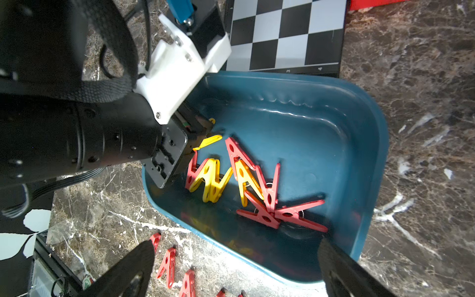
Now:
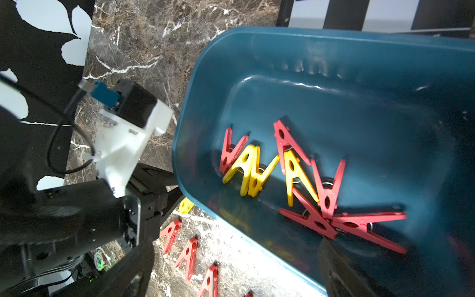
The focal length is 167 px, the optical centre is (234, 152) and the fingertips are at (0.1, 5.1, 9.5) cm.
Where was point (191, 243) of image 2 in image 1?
[169, 252]
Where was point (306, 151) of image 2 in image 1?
[252, 160]
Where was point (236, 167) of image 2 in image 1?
[200, 178]
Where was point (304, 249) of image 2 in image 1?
[257, 241]
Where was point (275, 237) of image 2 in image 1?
[236, 236]
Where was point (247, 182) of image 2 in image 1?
[208, 190]
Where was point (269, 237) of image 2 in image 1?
[231, 237]
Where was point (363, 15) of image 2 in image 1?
[274, 56]
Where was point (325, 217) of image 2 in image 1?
[269, 211]
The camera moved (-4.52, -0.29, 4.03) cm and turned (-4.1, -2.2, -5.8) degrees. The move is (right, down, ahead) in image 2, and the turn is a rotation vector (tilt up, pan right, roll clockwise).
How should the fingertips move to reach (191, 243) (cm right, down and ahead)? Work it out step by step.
In image 1: (169, 252)
Lens distortion: small
Without the rotation = (169, 252) rotated by (4.1, 2.2, 5.8) degrees = (170, 229)
Parallax in x = 170 − 191 = -21 px
Pixels from centre = 170 − 234 = -64 px
Depth = (focal length × move right − pixels from centre × move ahead) ÷ parallax = (167 × (-4.52) − (-64) × 4.03) ÷ (-21) = (-754.84 − (-257.92)) ÷ (-21) = -496.92 ÷ (-21) = 23.7 cm
Right of the camera ≈ -6.2 cm
Down from the camera ≈ 12.0 cm
Offset = (right, down, depth) − fingertips = (-6.2, 12.0, 23.7) − (0.1, 5.1, 9.5) = (-6.3, 6.9, 14.2) cm
Is that point where the fingertips would close? no
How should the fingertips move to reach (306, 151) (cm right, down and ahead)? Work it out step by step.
In image 1: (252, 160)
Lens distortion: small
Without the rotation = (252, 160) rotated by (4.1, 2.2, 5.8) degrees = (258, 150)
Parallax in x = 258 − 306 = -48 px
Pixels from centre = 258 − 234 = 24 px
Depth = (focal length × move right − pixels from centre × move ahead) ÷ parallax = (167 × (-4.52) − 24 × 4.03) ÷ (-48) = (-754.84 − 96.72) ÷ (-48) = -851.56 ÷ (-48) = 17.7 cm
Right of the camera = (x − centre x) × depth ÷ focal length = (306 − 234) × 17.7 ÷ 167 = 7.6 cm
Down from the camera = (y − centre y) × depth ÷ focal length = (151 − 152) × 17.7 ÷ 167 = -0.1 cm
Offset = (right, down, depth) − fingertips = (7.6, -0.1, 17.7) − (0.1, 5.1, 9.5) = (7.5, -5.2, 8.2) cm
Is that point where the fingertips would close? no
